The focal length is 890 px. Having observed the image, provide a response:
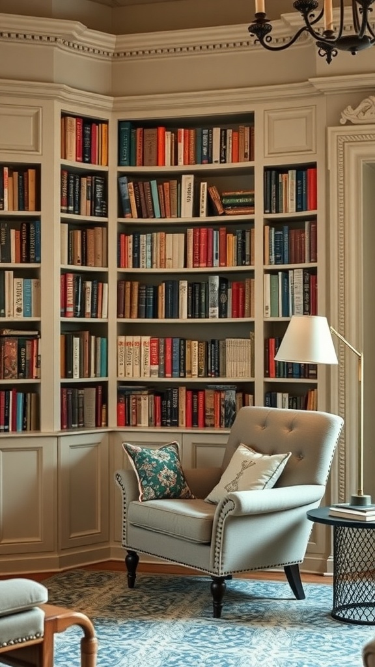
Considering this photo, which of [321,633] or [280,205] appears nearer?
[321,633]

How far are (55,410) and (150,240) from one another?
122 cm

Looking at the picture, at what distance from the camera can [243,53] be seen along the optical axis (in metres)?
5.37

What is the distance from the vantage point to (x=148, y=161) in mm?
5594

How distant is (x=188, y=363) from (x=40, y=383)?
3.05 ft

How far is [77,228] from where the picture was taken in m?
5.69

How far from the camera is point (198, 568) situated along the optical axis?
14.2ft

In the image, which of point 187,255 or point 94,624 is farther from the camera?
point 187,255

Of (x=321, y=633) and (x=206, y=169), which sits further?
(x=206, y=169)

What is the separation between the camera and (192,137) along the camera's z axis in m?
5.54

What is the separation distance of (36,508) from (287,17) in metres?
3.16

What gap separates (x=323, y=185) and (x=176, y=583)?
240cm

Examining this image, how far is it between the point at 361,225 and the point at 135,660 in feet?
8.82

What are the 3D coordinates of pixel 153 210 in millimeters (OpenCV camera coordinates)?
(-214, -774, 5594)

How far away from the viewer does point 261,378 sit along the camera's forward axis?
5.33 metres

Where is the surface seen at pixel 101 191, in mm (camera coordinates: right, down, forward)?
(-535, -886, 5574)

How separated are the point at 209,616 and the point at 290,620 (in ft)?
1.24

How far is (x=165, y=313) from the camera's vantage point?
560 centimetres

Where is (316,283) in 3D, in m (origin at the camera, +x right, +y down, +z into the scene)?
(0.76, -0.29, 5.21)

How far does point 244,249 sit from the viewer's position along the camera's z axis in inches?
214

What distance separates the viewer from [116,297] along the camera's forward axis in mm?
5598
